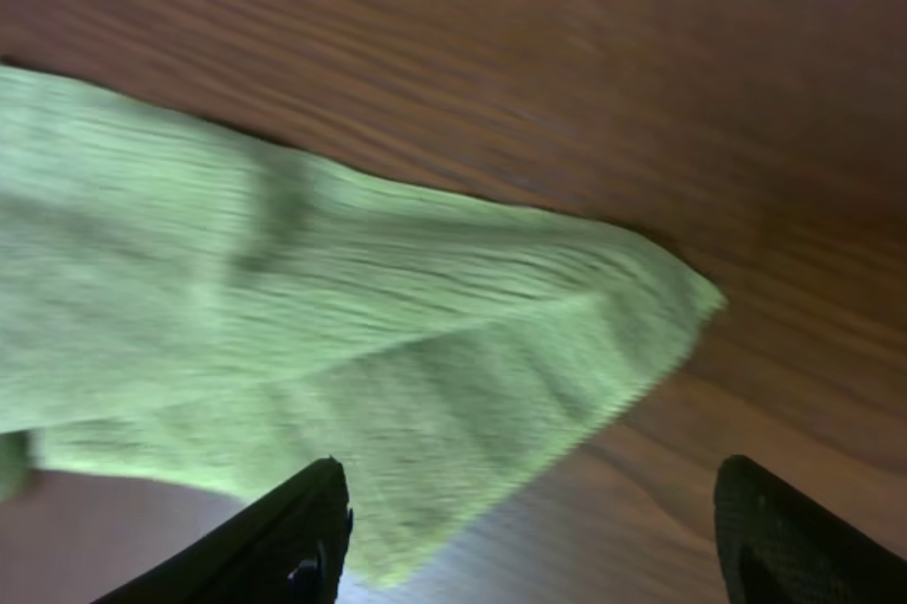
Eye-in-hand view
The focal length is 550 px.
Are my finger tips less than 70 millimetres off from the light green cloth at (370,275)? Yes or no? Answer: no
